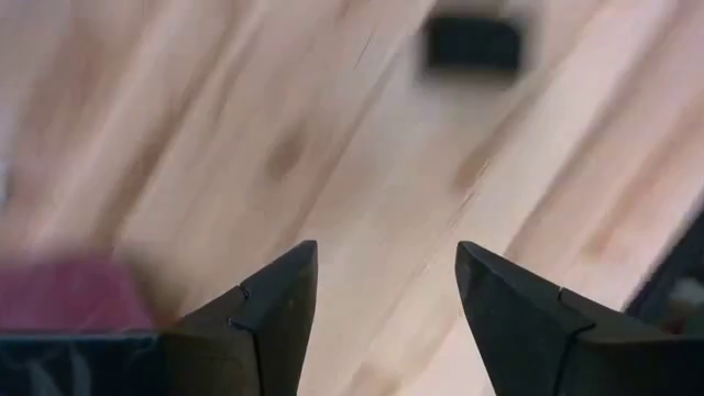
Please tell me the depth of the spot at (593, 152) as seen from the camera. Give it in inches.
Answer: 9 inches
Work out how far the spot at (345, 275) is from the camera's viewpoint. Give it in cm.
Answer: 24 centimeters
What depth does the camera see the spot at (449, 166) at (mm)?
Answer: 234 millimeters
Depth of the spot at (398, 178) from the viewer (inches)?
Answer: 9 inches
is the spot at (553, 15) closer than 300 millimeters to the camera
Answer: Yes
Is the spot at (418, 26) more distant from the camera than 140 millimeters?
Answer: Yes
